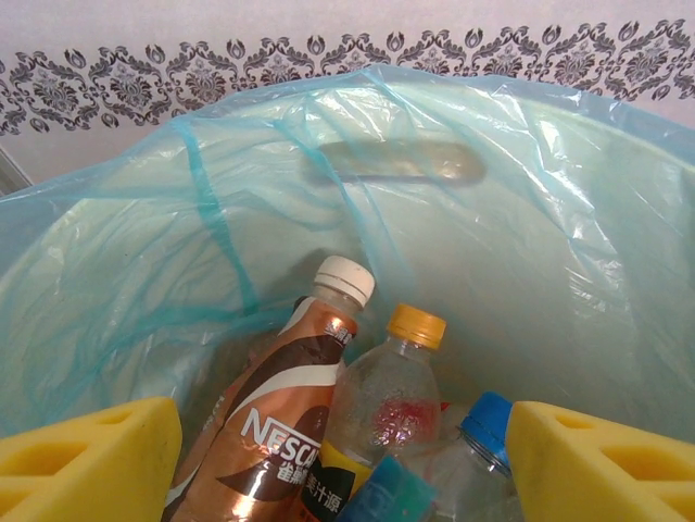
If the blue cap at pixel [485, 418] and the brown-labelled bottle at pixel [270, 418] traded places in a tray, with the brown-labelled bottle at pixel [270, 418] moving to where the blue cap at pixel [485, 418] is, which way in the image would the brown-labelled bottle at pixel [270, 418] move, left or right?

right

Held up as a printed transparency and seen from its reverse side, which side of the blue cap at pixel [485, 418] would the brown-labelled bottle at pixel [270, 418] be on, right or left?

right

